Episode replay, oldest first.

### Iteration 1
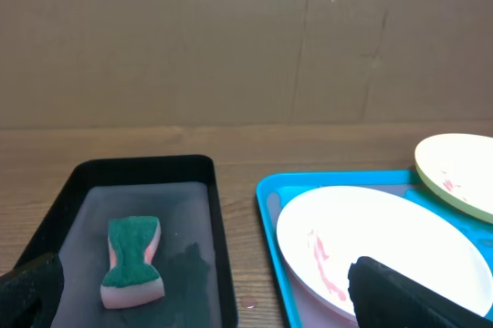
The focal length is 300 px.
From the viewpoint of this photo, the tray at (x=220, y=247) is 30 centimeters away.

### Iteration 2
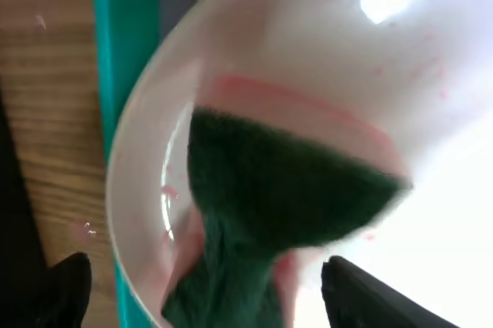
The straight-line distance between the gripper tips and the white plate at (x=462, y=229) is 9 centimeters.
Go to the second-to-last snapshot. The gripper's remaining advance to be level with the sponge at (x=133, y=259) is 14 centimeters.
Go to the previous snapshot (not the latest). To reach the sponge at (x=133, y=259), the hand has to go left.
